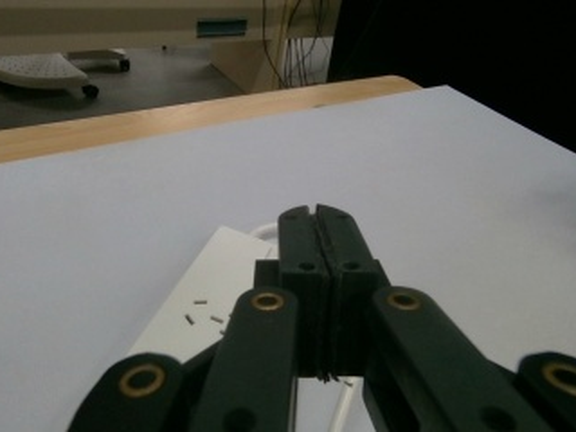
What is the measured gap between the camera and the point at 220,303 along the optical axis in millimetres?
237

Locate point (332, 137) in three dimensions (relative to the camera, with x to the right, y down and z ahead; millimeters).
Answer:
(52, -93, 469)

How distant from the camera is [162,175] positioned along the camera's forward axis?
36.0 centimetres

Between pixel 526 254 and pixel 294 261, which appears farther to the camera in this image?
pixel 526 254

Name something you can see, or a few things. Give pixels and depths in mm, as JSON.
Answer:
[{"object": "strip", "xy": [200, 305], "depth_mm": 234}]

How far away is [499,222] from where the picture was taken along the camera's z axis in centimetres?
39.8

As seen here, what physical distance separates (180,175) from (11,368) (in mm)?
205

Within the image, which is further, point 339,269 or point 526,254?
point 526,254

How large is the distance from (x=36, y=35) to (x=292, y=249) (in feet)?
4.59

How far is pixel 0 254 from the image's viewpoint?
26.3cm

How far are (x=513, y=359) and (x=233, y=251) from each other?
209 mm

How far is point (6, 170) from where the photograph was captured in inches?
12.98

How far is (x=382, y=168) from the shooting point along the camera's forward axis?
43.8 centimetres

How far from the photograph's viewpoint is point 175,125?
1.519ft

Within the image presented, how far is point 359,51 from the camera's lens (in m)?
1.46

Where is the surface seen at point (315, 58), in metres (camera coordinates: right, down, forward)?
(0.126, -0.722, 1.795)

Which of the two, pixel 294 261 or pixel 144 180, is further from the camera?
pixel 144 180

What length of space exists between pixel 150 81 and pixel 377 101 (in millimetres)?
1598
